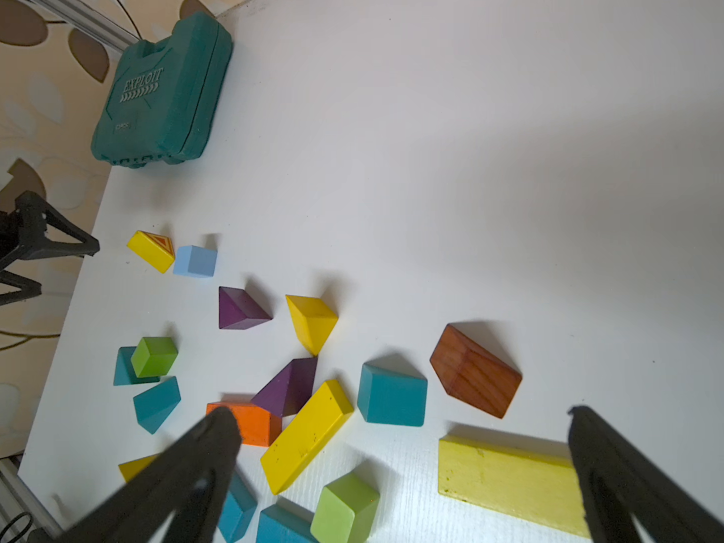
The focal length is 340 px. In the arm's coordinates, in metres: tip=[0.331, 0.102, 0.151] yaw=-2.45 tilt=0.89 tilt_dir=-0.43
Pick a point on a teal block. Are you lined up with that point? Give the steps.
Teal block: at (391, 391)
Where the gripper would land if it went straight down: (499, 388)
Error right in the picture ≈ -0.073 m
Error up in the picture ≈ -0.005 m
Picture right, in the arm's axes = (cos(yaw), sin(yaw)) = (cos(-2.45), sin(-2.45)) = (-0.770, -0.638)
Picture up, in the arm's axes = (-sin(yaw), cos(yaw)) = (0.638, -0.770)
Move = error right × picture right + error up × picture up = -0.073 × (-0.770, -0.638) + (-0.005) × (0.638, -0.770) = (0.053, 0.050) m
Goal = tip + move = (0.331, 0.102) + (0.053, 0.050) = (0.384, 0.152) m
Length of the move = √(0.053² + 0.050²) = 0.073 m
Lined up (within 0.02 m)? 0.073 ≥ 0.02, so no
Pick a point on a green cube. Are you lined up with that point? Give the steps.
Green cube: at (154, 356)
Where the gripper would land if it went straight down: (499, 388)
Error right in the picture ≈ -0.366 m
Error up in the picture ≈ 0.014 m
Picture right, in the arm's axes = (cos(yaw), sin(yaw)) = (cos(-2.45), sin(-2.45)) = (-0.770, -0.638)
Picture up, in the arm's axes = (-sin(yaw), cos(yaw)) = (0.638, -0.770)
Move = error right × picture right + error up × picture up = -0.366 × (-0.770, -0.638) + 0.014 × (0.638, -0.770) = (0.291, 0.223) m
Goal = tip + move = (0.331, 0.102) + (0.291, 0.223) = (0.622, 0.325) m
Length of the move = √(0.291² + 0.223²) = 0.367 m
Lined up (within 0.02 m)? 0.367 ≥ 0.02, so no
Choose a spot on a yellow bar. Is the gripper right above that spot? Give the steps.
Yellow bar: at (304, 437)
Where the gripper would land if it went straight down: (499, 388)
Error right in the picture ≈ -0.153 m
Error up in the picture ≈ -0.041 m
Picture right, in the arm's axes = (cos(yaw), sin(yaw)) = (cos(-2.45), sin(-2.45)) = (-0.770, -0.638)
Picture up, in the arm's axes = (-sin(yaw), cos(yaw)) = (0.638, -0.770)
Move = error right × picture right + error up × picture up = -0.153 × (-0.770, -0.638) + (-0.041) × (0.638, -0.770) = (0.092, 0.129) m
Goal = tip + move = (0.331, 0.102) + (0.092, 0.129) = (0.423, 0.231) m
Length of the move = √(0.092² + 0.129²) = 0.158 m
Lined up (within 0.02 m)? 0.158 ≥ 0.02, so no
